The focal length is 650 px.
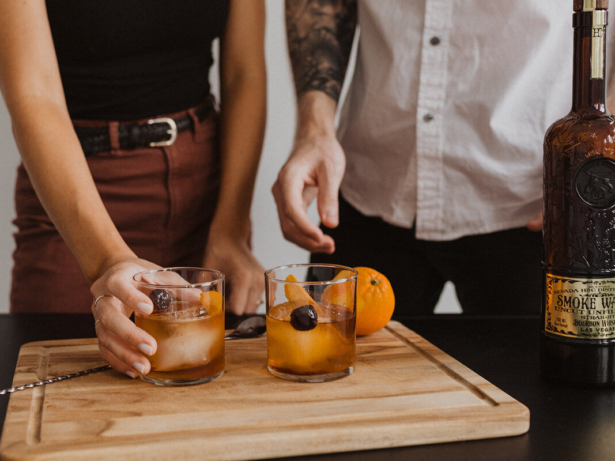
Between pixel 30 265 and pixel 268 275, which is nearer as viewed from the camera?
pixel 268 275

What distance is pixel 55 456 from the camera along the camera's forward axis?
0.66m

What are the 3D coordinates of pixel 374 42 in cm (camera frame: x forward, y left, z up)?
(149, -15, 43)

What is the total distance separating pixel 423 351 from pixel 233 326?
0.37 metres

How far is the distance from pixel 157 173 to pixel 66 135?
1.07 ft

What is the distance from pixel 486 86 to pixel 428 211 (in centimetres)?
30

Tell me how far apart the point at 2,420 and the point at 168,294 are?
25 cm

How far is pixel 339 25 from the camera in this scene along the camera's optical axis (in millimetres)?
1596

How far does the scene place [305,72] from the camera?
156 cm

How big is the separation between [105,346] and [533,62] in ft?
3.35

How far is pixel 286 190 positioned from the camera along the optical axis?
115 centimetres

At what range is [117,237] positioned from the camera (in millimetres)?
1067

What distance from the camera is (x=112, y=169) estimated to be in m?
1.41

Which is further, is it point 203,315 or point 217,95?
point 217,95

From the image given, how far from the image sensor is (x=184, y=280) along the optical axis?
3.12 feet

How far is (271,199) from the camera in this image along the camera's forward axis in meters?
2.55

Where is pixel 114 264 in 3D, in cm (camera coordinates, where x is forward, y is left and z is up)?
(99, 30, -5)

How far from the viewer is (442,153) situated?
4.72 ft

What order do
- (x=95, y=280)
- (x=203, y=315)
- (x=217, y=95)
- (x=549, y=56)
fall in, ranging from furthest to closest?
(x=217, y=95) > (x=549, y=56) > (x=95, y=280) > (x=203, y=315)

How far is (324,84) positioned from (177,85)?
13.4 inches

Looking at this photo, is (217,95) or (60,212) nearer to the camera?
(60,212)

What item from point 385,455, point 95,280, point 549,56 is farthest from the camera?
point 549,56

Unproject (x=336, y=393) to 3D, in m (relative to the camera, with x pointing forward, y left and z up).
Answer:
(0.83, -0.04, -0.21)
